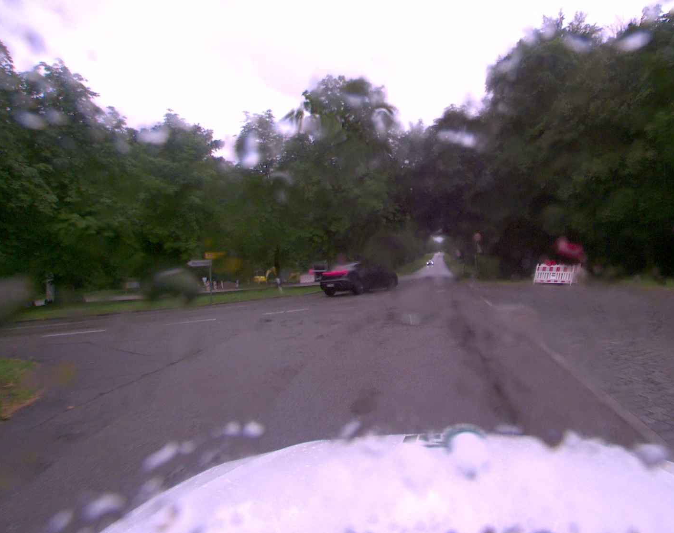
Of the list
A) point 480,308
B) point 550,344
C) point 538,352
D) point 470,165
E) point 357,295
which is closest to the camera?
point 538,352

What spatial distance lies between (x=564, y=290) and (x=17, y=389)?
1760cm

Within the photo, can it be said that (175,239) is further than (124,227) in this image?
Yes

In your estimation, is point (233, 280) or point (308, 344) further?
point (233, 280)

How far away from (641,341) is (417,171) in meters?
28.5

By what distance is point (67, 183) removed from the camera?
3077cm

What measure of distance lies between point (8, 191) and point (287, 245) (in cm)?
1579

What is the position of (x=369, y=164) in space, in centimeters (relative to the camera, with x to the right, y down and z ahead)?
(283, -798, 3694)

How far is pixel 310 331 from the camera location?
1092cm

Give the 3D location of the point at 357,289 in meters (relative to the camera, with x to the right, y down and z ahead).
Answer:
(1.20, 1.11, 22.89)

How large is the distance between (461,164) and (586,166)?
9354 mm

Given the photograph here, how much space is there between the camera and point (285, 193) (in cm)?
4308

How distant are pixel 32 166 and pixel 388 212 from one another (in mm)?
21390

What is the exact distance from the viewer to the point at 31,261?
34807 mm

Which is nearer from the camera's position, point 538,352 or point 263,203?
point 538,352

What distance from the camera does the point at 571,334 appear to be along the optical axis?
7.95 m

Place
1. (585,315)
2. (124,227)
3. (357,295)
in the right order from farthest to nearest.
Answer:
1. (124,227)
2. (357,295)
3. (585,315)

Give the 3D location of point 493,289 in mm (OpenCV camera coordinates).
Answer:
(7470, 1086, 21000)

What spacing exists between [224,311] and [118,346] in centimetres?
620

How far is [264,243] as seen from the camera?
3840 cm

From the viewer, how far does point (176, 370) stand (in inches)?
322

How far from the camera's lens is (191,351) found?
10.1 m

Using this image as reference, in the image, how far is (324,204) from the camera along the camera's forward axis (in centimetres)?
4161
